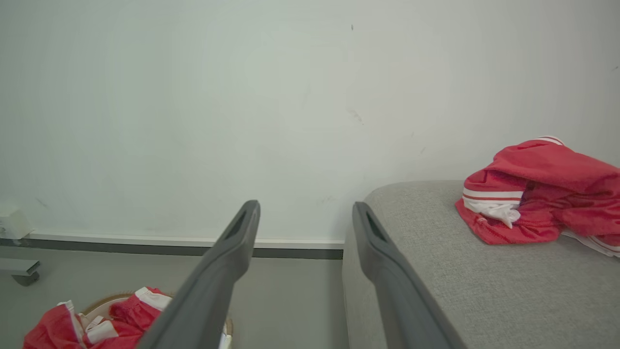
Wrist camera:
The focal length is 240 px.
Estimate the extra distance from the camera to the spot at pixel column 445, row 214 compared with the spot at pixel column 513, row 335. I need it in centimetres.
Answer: Close to 14.5 cm.
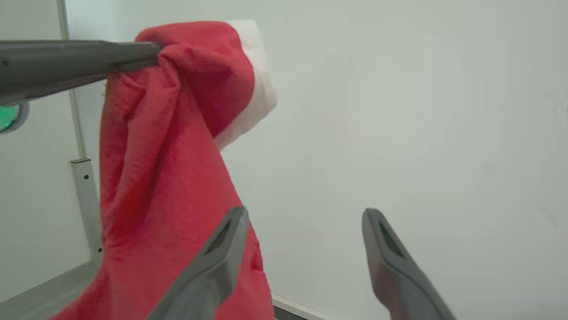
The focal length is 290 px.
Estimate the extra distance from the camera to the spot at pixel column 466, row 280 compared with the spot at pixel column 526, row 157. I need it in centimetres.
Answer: Close to 7.2 cm.
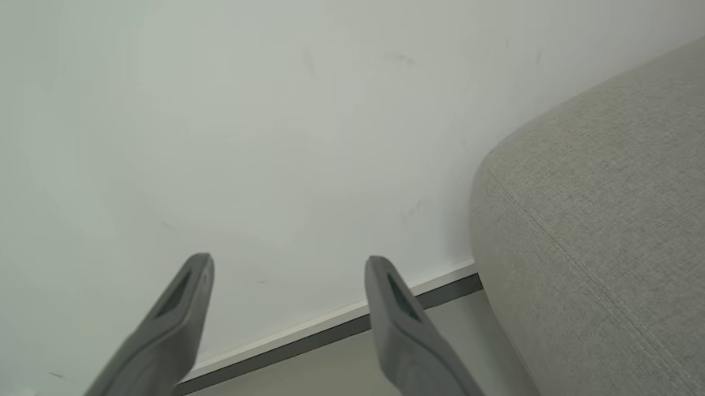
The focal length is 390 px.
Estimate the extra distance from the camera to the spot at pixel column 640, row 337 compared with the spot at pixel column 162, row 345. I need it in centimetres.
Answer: Close to 16.2 cm.
